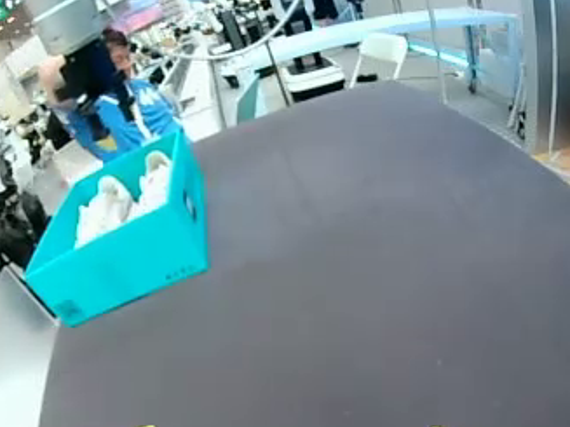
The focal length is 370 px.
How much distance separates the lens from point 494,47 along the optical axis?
2.463 m

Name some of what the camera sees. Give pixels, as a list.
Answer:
- shoebox (124, 225)

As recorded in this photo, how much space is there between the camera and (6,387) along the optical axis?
79.9 cm

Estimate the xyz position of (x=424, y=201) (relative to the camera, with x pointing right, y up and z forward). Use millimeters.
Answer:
(226, 27, 575)

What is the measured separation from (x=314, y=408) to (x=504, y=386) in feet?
0.673

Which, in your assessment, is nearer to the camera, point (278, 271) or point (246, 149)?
point (278, 271)

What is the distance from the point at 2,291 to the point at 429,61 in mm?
4498

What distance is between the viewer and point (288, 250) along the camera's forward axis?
0.570m

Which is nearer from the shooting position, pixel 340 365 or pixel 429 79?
pixel 340 365

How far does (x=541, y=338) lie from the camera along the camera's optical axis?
0.324m

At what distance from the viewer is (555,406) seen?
10.12 inches

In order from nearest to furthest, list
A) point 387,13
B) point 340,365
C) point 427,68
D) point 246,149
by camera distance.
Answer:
point 340,365, point 246,149, point 427,68, point 387,13

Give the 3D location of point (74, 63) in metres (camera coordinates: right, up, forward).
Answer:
(-0.323, 0.254, 0.480)

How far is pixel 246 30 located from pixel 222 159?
14.794 feet

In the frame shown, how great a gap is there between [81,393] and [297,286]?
37.0cm

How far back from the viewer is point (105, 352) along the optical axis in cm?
50.3

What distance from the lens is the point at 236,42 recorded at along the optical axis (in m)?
4.747

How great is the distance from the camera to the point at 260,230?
63.5 centimetres
